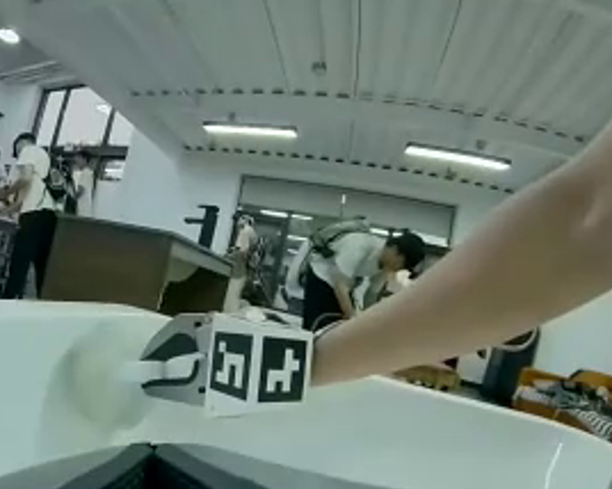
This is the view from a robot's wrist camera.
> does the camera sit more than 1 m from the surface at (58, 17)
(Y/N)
Y
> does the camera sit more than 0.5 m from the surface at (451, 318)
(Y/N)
N
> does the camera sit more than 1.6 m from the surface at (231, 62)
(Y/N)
Y
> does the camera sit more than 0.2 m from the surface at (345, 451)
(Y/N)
Y
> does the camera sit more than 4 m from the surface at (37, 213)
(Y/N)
N
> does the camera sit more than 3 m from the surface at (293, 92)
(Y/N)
Y
